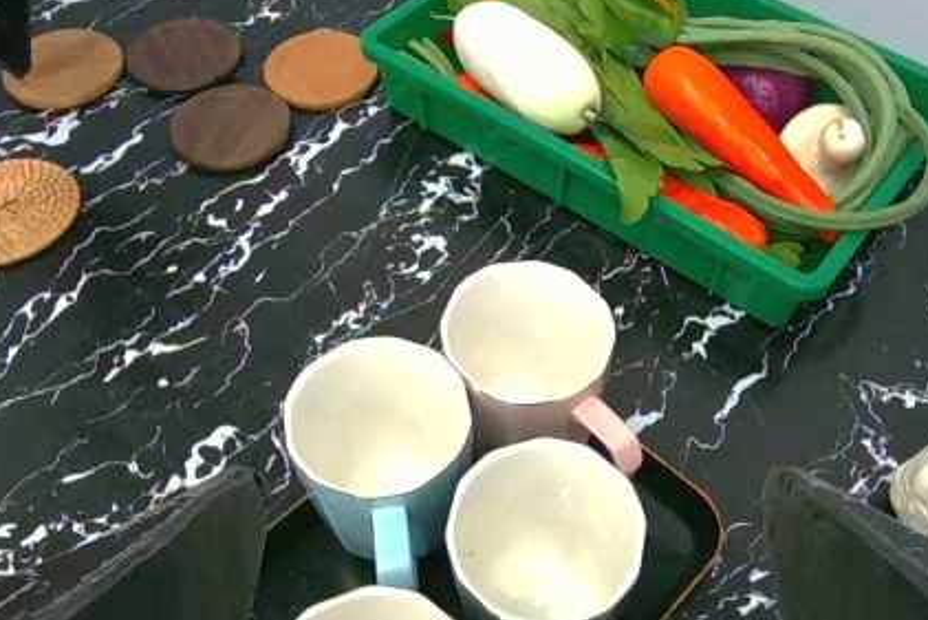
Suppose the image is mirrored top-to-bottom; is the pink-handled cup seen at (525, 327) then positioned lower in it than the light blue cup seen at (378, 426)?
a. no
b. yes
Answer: b.
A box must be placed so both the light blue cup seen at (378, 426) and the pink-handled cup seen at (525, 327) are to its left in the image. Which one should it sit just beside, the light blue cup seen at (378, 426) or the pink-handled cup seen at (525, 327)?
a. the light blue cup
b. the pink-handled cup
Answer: b.
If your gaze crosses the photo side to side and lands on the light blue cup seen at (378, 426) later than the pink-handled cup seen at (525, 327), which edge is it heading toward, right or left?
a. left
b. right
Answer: a.
